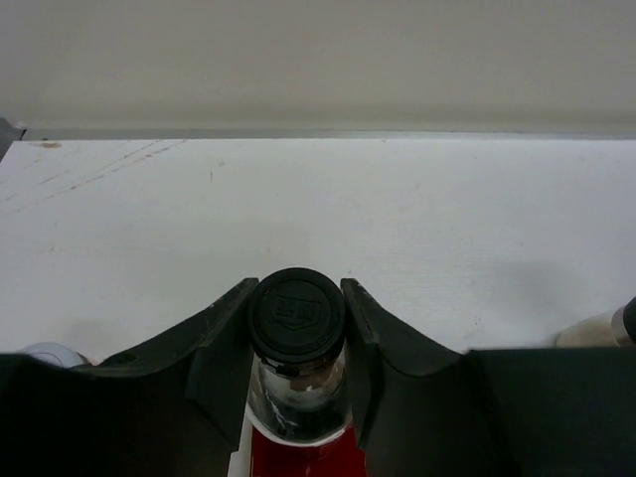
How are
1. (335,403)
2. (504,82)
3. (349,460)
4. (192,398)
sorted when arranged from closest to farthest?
(192,398) → (335,403) → (349,460) → (504,82)

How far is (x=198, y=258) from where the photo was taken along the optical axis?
427mm

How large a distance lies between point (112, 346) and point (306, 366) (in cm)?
33.5

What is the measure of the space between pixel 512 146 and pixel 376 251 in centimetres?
24.6

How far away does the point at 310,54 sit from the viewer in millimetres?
450

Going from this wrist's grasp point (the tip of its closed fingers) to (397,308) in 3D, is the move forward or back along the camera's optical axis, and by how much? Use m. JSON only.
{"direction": "forward", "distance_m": 0.242}

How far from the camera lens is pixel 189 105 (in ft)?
1.733

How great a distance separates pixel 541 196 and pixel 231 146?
392 millimetres

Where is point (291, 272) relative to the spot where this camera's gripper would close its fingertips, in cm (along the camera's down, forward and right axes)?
(-0.7, -2.2, -0.1)

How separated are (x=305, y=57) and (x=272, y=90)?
0.068m

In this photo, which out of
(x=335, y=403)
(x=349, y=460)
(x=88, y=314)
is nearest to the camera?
(x=335, y=403)

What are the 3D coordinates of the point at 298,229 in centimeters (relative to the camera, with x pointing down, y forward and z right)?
(-1.7, 44.3, -1.4)

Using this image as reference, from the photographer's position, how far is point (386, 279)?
408 mm

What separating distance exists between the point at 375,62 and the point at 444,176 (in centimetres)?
16.0

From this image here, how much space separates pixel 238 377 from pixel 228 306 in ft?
0.065

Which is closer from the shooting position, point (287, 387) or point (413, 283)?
point (287, 387)

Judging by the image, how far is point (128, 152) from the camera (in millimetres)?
515

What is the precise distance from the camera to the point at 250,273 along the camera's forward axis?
0.415 metres

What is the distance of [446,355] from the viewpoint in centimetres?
7.5

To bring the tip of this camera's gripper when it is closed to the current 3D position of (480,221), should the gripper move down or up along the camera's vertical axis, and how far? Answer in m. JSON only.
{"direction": "up", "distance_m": 0.043}

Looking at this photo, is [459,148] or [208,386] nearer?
[208,386]

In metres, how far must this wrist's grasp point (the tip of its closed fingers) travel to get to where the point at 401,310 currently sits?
0.264

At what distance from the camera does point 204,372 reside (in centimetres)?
7.6

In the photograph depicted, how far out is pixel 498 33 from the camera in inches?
16.30

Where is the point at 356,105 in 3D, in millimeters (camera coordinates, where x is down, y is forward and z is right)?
(-184, 514, 61)

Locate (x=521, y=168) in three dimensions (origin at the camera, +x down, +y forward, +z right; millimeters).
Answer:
(-95, 481, 263)

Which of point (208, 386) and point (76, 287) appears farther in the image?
point (76, 287)
